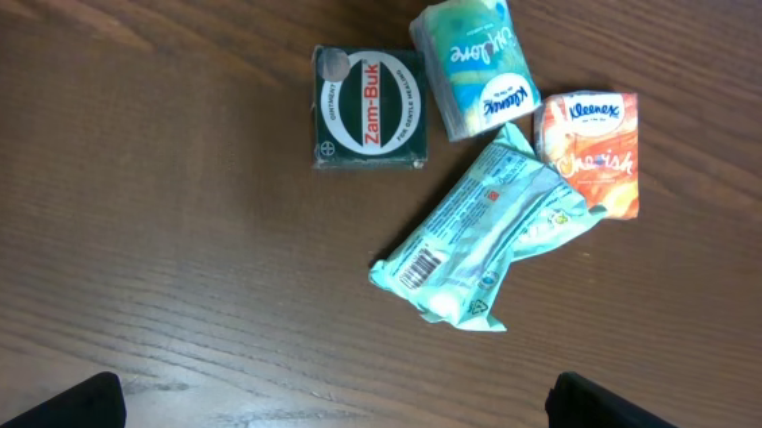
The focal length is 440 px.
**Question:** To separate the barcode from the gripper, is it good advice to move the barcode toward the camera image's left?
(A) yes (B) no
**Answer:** (B)

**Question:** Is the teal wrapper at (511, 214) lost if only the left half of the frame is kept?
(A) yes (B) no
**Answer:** (A)

